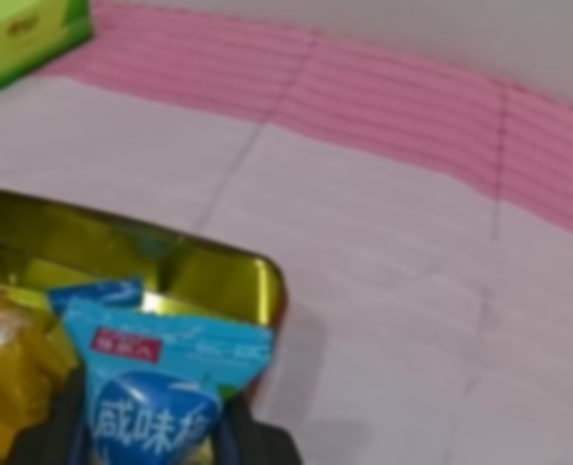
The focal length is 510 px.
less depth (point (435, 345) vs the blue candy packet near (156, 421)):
the blue candy packet near (156, 421)
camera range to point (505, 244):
27.4 centimeters
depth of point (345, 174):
30.4 centimeters
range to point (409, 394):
21.0 centimeters
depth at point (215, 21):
43.7 centimeters
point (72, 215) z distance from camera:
21.0 centimeters
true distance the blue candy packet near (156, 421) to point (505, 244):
23.6 centimeters
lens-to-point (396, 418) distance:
20.3 centimeters
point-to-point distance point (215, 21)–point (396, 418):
37.1 centimeters
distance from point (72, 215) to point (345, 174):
16.1 centimeters
